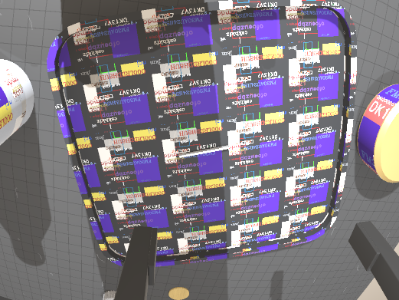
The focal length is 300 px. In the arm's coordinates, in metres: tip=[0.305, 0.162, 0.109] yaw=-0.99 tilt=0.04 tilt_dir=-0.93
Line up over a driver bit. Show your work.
Driver bit: at (204, 151)
Spot straight below the gripper: (218, 132)
Error right in the picture ≈ -0.010 m
Error up in the picture ≈ -0.015 m
Picture right, in the arm's axes = (cos(yaw), sin(yaw)) = (cos(-0.99), sin(-0.99)) = (0.549, -0.836)
Picture up, in the arm's axes = (-sin(yaw), cos(yaw)) = (0.836, 0.549)
Move = error right * picture right + error up * picture up = -0.010 * (0.549, -0.836) + (-0.015) * (0.836, 0.549) = (-0.018, 0.000) m
Goal = tip + move = (0.305, 0.162) + (-0.018, 0.000) = (0.287, 0.162) m
Length of the move = sqrt((-0.018)^2 + 0.000^2) = 0.018 m
Lined up to begin with (within 0.02 m)? 0.018 < 0.02, so yes
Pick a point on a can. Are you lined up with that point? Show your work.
Can: at (398, 132)
Spot straight below the gripper: (218, 132)
Error right in the picture ≈ 0.147 m
Error up in the picture ≈ 0.017 m
Picture right, in the arm's axes = (cos(yaw), sin(yaw)) = (cos(-0.99), sin(-0.99)) = (0.549, -0.836)
Picture up, in the arm's axes = (-sin(yaw), cos(yaw)) = (0.836, 0.549)
Move = error right * picture right + error up * picture up = 0.147 * (0.549, -0.836) + 0.017 * (0.836, 0.549) = (0.095, -0.114) m
Goal = tip + move = (0.305, 0.162) + (0.095, -0.114) = (0.400, 0.048) m
Length of the move = sqrt(0.095^2 + (-0.114)^2) = 0.148 m
Lined up (within 0.02 m)? 0.148 >= 0.02, so no
